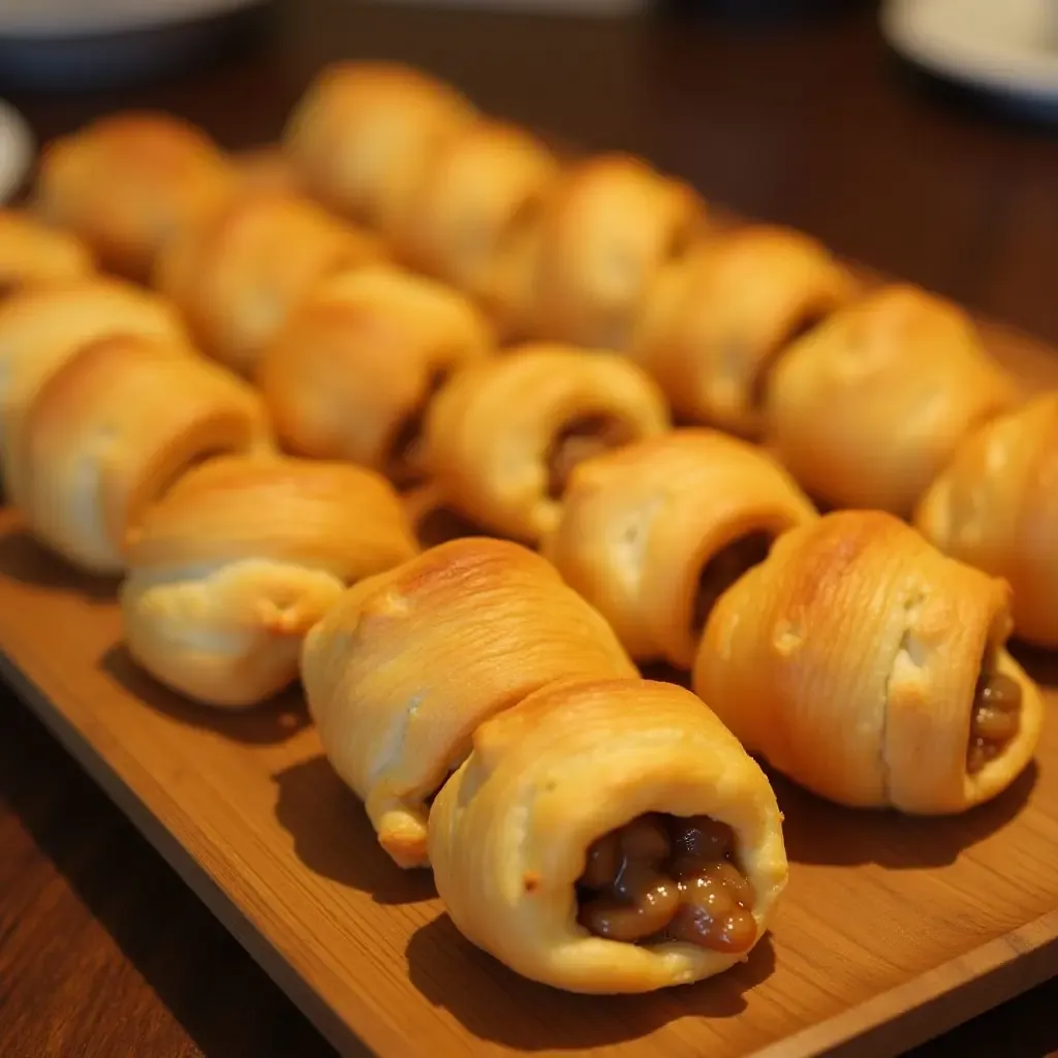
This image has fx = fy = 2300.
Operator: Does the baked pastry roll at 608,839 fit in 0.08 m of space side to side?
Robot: yes
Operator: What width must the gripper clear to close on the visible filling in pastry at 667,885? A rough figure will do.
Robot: 0.02 m
